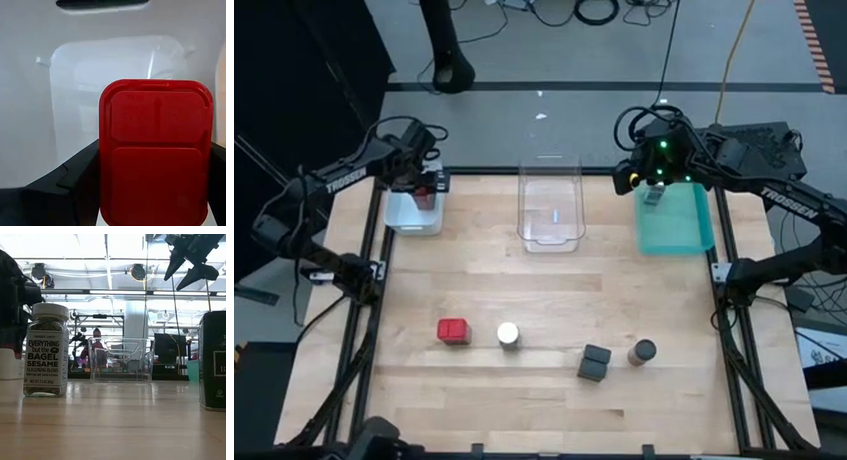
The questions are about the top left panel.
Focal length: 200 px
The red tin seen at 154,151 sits 2.9 centimeters from the gripper's fingertips.
